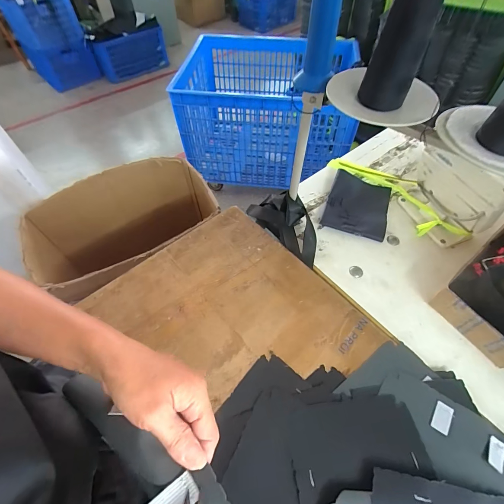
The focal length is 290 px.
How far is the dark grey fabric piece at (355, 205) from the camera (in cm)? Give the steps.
Edges: (326, 201), (386, 220)
Real size ≈ 13.7 cm
Apparent size = √((386 − 326)² + (220 − 201)²) = 63 px
Distance from the camera = focal length × real size ÷ apparent size = 290 × 13.7 ÷ 63 = 63.1 cm
